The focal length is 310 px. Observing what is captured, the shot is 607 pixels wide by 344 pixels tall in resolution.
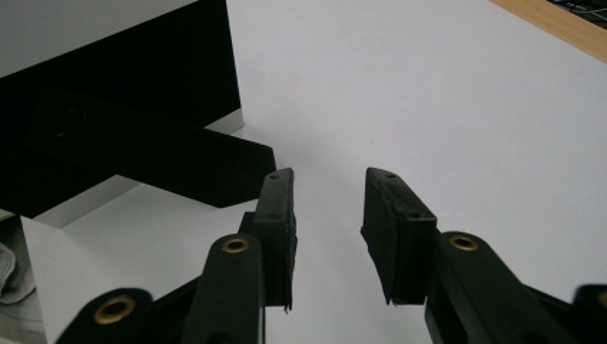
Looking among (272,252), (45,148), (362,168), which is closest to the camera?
(272,252)

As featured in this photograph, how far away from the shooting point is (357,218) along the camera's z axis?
0.225 m

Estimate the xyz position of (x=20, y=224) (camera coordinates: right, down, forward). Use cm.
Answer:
(-23.8, 4.4, 26.1)

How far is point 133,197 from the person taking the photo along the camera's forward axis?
23.5cm

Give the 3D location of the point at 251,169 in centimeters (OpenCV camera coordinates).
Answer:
(-3.5, -0.1, 21.1)

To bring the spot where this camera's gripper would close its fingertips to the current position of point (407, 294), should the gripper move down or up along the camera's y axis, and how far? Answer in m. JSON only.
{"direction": "down", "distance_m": 0.024}

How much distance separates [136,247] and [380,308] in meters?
0.168

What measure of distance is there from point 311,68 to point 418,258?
0.868ft

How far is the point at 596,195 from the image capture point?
234 millimetres

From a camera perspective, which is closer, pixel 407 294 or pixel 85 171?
pixel 407 294

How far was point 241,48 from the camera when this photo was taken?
0.324 metres

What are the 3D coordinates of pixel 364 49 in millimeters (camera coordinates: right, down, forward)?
(63, -127, 322)

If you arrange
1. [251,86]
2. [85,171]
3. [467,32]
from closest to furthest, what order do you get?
[85,171]
[251,86]
[467,32]

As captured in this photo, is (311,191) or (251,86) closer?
(311,191)

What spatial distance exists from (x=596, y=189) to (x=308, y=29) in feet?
0.969

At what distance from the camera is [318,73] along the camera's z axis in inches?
11.92

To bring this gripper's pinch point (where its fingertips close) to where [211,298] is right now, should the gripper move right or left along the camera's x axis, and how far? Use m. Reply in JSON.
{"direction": "left", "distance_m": 0.025}

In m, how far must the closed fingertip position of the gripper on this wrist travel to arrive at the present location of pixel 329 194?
0.124

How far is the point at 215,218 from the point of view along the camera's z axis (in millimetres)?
226

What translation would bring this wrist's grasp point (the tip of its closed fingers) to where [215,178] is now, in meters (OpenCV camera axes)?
(-0.067, -0.002, 0.096)

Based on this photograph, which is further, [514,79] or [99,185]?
[514,79]

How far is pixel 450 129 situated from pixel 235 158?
0.605 feet

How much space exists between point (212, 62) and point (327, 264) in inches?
6.00

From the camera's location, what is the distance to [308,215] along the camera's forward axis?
0.226 metres

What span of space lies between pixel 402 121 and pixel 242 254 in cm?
23.7

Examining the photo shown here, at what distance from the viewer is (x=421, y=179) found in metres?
0.241

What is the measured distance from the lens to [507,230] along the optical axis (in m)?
0.220
